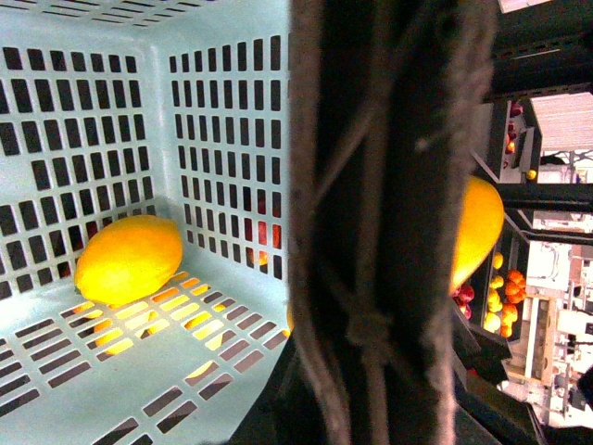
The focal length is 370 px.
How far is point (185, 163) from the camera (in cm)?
31.9
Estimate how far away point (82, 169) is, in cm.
28.0
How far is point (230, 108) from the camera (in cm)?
27.5
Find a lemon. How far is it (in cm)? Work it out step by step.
Pixel: (128, 258)
Edge pixels: (113, 223), (143, 297)
Apparent span = sqrt((143 - 113)^2 + (297 - 223)^2) = 80 px
Actual span: about 6.4 cm
Depth = focal length * actual span / apparent span = 370 * 6.4 / 80 = 29.6 cm
